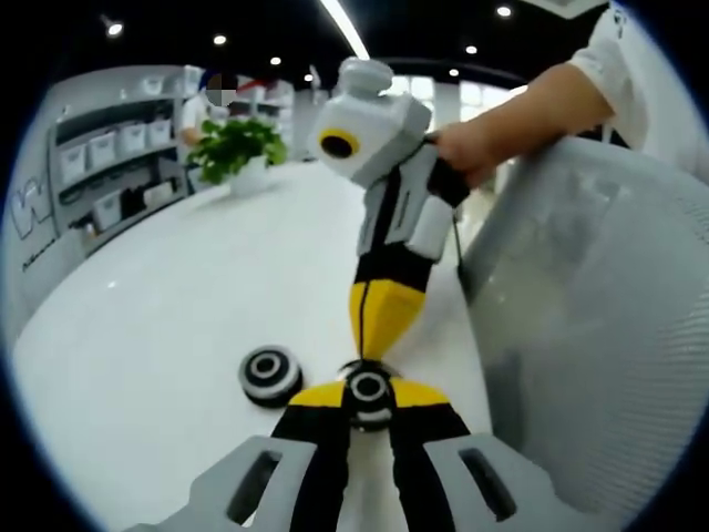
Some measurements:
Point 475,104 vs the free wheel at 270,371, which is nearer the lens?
free wheel at 270,371
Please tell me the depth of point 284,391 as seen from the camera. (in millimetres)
122
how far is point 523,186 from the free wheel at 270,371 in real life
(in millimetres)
286
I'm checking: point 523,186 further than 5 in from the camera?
Yep.
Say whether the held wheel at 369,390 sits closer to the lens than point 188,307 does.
Yep.
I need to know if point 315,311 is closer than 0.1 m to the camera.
Nope.
